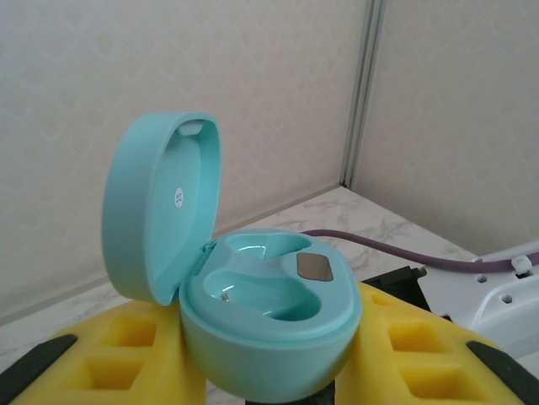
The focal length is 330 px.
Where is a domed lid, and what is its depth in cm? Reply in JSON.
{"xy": [163, 181], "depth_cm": 7.9}
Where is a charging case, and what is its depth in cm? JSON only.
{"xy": [270, 301], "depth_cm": 7.3}
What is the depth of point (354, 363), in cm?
6.3
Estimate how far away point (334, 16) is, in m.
0.731
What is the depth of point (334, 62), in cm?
79.5
